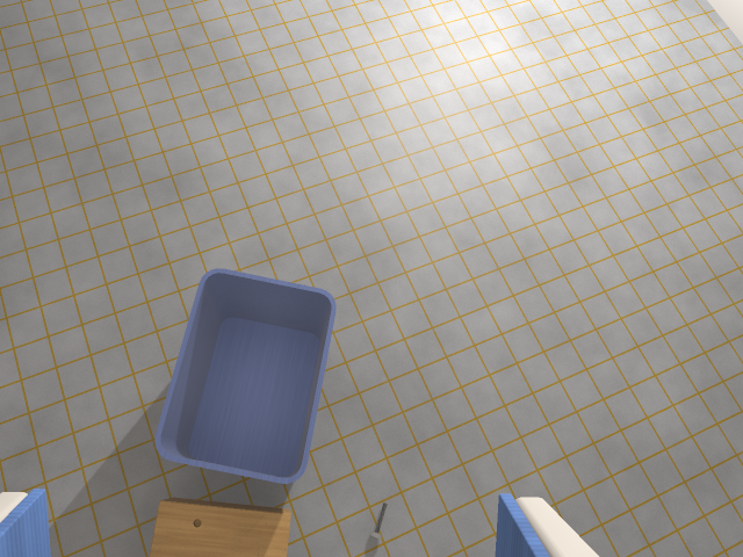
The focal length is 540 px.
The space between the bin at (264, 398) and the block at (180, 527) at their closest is 1.5cm.
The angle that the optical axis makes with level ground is 68 degrees.
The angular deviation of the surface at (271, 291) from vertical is 0 degrees.
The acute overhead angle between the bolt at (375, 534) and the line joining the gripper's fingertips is 70 degrees.
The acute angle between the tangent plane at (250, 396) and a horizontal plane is 0 degrees.
